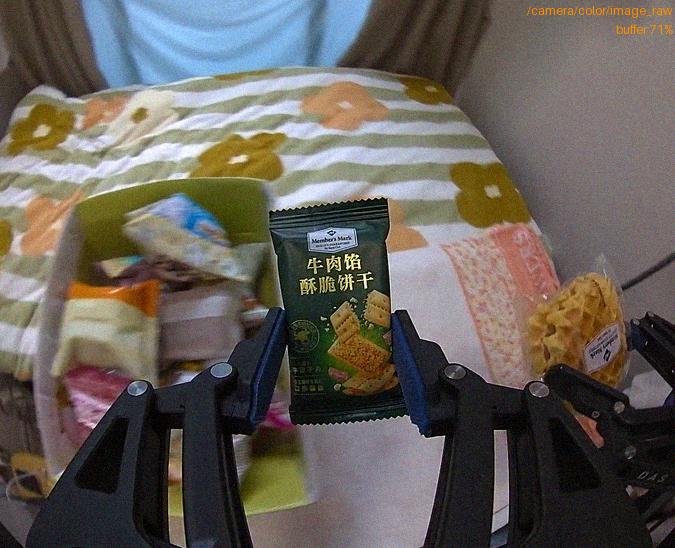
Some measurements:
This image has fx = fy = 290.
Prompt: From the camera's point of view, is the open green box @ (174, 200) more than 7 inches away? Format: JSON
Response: {"value": true}

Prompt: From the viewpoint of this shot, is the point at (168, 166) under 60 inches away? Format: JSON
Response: {"value": true}

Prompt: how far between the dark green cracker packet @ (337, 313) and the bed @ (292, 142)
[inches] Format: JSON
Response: {"value_in": 28.8}

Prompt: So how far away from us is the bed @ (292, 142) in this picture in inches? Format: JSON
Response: {"value_in": 29.0}

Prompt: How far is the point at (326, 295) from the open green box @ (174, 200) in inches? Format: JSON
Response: {"value_in": 7.9}

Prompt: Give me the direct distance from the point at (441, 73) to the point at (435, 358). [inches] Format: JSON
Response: {"value_in": 57.1}

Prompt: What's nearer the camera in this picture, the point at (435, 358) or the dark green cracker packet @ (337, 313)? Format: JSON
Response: {"value": "point at (435, 358)"}

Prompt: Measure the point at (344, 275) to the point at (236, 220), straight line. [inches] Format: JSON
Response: {"value_in": 9.3}

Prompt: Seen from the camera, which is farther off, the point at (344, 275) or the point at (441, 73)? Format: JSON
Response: {"value": "point at (441, 73)"}

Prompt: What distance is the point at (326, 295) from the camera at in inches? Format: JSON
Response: {"value_in": 4.7}

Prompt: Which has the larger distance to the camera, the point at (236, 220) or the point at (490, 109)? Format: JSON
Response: {"value": "point at (490, 109)"}

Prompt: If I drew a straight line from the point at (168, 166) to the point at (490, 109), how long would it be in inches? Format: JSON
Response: {"value_in": 47.6}

